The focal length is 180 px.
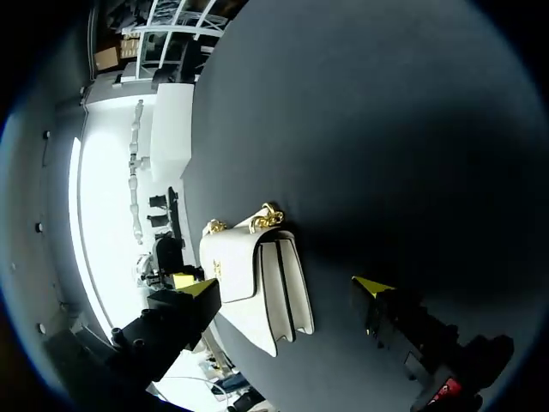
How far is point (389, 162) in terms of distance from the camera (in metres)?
0.100

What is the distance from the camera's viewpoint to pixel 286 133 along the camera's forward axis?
170 millimetres

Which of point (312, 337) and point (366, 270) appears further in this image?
point (312, 337)

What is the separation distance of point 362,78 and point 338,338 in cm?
23.2

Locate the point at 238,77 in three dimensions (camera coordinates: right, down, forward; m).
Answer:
(-0.079, -0.229, 0.237)

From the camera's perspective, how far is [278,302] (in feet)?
0.516

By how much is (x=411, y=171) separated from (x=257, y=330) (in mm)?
194

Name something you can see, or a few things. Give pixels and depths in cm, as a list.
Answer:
- bag (258,275): 14.5 cm

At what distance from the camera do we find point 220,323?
0.553 metres

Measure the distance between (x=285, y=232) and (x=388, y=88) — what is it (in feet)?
0.484

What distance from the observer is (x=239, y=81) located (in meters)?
0.233

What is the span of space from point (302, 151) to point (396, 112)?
0.090 metres

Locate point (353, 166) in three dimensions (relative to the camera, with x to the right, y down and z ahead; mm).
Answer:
(49, -34, 121)

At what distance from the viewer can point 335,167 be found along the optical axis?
133mm

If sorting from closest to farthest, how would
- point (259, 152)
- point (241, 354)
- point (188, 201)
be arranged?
point (259, 152)
point (241, 354)
point (188, 201)

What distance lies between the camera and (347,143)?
12.1cm

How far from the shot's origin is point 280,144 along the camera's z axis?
179 millimetres

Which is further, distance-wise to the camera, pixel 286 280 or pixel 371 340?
pixel 286 280
